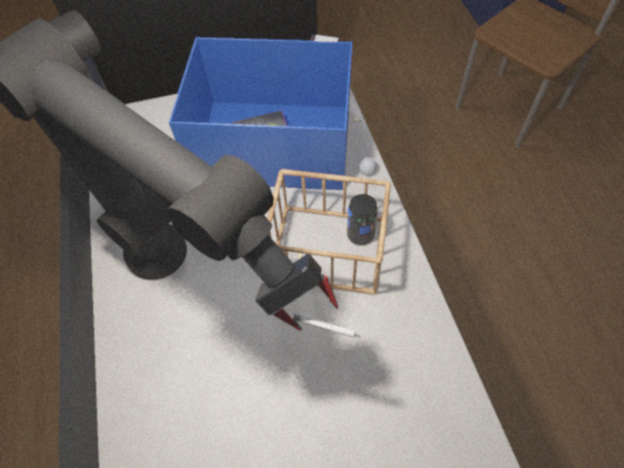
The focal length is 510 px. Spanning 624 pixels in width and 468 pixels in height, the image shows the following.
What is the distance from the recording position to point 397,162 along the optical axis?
2536 mm

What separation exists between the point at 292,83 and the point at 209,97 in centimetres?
24.3

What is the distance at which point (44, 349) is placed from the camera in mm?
2068

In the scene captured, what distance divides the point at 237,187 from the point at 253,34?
3.933ft

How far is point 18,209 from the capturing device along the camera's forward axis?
96.58 inches

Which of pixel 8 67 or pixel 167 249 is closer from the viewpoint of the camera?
pixel 8 67

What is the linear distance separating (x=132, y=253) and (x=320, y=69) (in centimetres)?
68.2

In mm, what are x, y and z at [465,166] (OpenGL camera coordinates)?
(761, 336, -2509)

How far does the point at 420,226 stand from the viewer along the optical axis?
2.328 meters

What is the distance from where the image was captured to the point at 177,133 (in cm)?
116.7

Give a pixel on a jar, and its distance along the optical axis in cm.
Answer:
(362, 219), 111.7 cm

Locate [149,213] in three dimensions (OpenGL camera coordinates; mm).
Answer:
(-336, 43, -1047)

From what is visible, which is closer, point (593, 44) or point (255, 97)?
point (255, 97)

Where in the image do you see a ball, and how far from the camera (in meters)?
[368,166], 1.285 meters

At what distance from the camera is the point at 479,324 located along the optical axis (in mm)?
2068

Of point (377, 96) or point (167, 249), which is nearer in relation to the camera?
point (167, 249)

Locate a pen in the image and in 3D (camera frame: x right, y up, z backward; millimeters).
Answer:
[325,326], at (22, -151, -830)

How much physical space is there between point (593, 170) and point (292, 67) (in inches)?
71.55

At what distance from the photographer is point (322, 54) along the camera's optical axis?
130.4 cm

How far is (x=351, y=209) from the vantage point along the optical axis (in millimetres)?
1113
